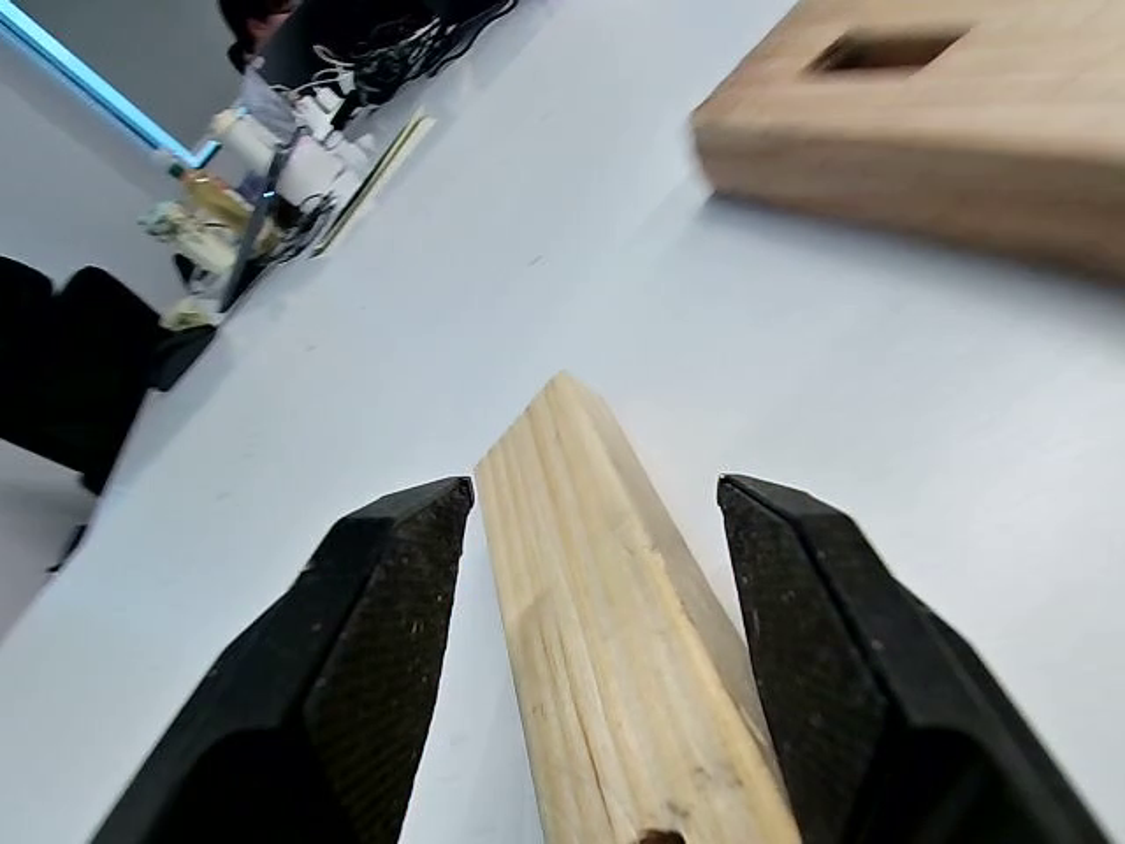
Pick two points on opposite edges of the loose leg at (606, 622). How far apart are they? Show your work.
True size ≈ 4.6 cm
Edge pixels: (506, 643), (717, 600)
Size in pixels = sqrt((717 - 506)^2 + (643 - 600)^2) = 215 px
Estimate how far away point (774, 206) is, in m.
0.161
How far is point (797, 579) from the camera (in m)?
0.069
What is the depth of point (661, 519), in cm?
11.9
